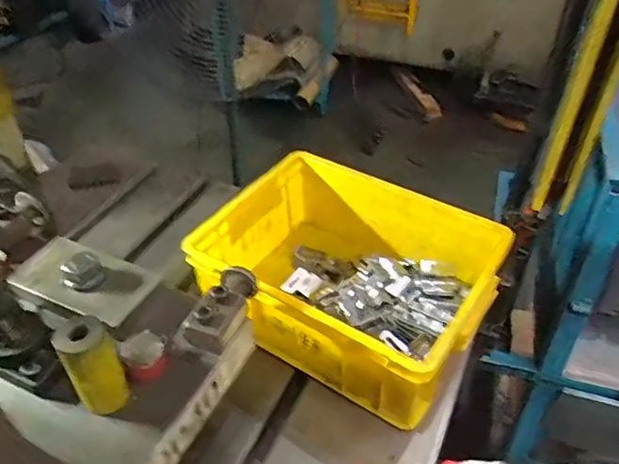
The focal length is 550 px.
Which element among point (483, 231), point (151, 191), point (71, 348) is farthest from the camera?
point (151, 191)

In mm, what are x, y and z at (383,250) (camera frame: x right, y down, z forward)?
(115, 28, 847)

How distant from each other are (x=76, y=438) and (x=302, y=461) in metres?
0.244

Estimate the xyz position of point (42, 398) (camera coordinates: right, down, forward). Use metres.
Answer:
(-0.250, 0.156, 0.511)

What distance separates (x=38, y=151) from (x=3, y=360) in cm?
165.0

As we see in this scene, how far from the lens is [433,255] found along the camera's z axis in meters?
0.784

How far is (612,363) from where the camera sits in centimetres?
103.2

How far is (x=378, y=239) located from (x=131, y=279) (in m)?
0.389

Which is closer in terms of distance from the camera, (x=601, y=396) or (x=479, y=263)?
(x=479, y=263)

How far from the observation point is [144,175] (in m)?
1.009

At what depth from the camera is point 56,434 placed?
48.7 cm

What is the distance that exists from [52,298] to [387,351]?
0.355 metres

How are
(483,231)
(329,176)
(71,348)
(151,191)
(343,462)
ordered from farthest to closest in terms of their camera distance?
(151,191), (329,176), (483,231), (343,462), (71,348)

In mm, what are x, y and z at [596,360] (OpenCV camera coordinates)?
(545, 244, 1037)

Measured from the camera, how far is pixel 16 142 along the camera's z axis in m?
0.945

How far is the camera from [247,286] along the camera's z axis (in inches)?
22.97

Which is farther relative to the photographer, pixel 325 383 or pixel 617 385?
pixel 617 385

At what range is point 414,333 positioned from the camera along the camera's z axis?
0.625 m

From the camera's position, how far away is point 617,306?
112.5 cm

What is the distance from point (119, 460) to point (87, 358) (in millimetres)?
95

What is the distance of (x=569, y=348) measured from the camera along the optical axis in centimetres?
104.2

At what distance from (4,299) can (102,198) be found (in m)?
0.518

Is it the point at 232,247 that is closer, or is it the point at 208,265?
the point at 208,265
